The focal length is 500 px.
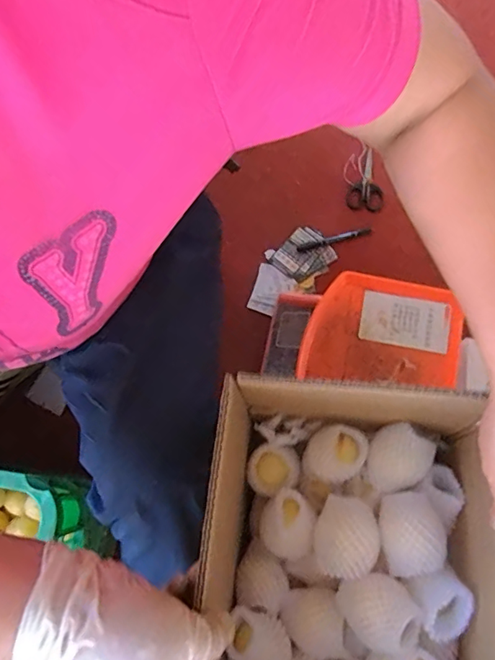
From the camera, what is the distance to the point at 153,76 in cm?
21.4

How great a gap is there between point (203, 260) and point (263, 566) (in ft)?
0.96

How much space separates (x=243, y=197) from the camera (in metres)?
0.87

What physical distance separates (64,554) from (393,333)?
1.743 feet

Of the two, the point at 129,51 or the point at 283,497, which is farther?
the point at 283,497

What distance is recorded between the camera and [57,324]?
0.31 meters

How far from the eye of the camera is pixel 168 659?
0.866ft

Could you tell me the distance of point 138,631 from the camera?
0.862 ft

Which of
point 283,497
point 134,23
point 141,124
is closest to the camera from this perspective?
point 134,23

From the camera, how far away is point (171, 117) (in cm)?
23.4

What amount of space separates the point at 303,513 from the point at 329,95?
0.33 meters

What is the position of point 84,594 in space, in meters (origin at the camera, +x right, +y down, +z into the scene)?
(-0.087, 0.140, 0.263)

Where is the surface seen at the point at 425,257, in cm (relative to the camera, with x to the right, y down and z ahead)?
(28.4, -11.6, 79.4)

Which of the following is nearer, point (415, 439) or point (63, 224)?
point (63, 224)

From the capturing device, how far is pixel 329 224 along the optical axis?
0.85m

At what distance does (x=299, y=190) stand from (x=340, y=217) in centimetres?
9.0

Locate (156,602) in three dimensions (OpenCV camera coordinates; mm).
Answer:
(-51, 154, 280)

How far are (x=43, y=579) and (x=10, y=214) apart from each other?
0.19m

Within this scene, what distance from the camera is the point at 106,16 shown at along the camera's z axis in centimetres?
18.8

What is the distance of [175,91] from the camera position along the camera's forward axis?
223mm

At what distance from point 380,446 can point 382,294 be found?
1.040ft

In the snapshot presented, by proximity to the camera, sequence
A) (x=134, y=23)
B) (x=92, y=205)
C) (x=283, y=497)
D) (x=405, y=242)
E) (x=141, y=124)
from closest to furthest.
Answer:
(x=134, y=23) → (x=141, y=124) → (x=92, y=205) → (x=283, y=497) → (x=405, y=242)
